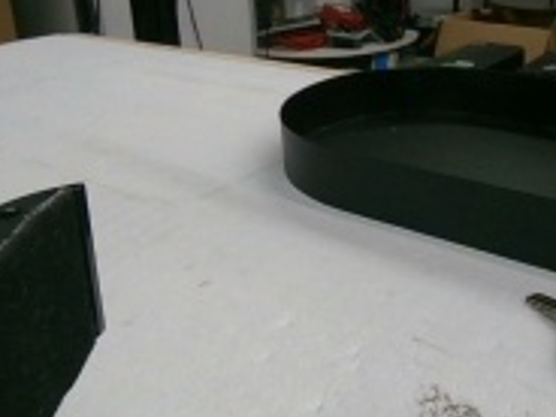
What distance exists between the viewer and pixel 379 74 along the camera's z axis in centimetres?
40.7

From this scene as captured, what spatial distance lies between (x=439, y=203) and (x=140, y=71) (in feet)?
1.200

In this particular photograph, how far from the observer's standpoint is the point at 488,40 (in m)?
2.430

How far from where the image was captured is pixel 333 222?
0.965 ft

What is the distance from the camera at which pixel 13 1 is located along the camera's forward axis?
223.4 centimetres

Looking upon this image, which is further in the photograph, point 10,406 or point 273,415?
point 273,415

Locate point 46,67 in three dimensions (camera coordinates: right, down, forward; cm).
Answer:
(-20.4, -12.5, 59.7)

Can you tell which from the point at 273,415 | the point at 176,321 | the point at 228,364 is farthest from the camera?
the point at 176,321

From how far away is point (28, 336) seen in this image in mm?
74

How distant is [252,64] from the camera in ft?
1.841

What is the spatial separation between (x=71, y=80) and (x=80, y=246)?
500mm

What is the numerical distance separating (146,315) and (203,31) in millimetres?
2316

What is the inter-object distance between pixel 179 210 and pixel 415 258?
0.117 meters

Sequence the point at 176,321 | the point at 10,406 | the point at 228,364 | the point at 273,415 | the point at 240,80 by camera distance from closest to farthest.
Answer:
the point at 10,406, the point at 273,415, the point at 228,364, the point at 176,321, the point at 240,80

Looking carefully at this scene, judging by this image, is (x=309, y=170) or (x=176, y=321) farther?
(x=309, y=170)

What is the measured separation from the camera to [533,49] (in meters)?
2.343

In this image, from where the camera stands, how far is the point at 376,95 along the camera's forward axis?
41.1cm

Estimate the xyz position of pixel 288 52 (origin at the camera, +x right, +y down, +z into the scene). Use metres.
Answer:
(0.049, -0.655, 2.749)

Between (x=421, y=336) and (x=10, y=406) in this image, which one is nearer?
(x=10, y=406)

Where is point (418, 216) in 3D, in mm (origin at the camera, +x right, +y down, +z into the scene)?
(60, 3, 275)

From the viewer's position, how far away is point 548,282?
0.238 m

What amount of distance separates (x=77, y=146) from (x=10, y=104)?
0.408 feet

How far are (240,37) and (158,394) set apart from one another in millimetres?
2447
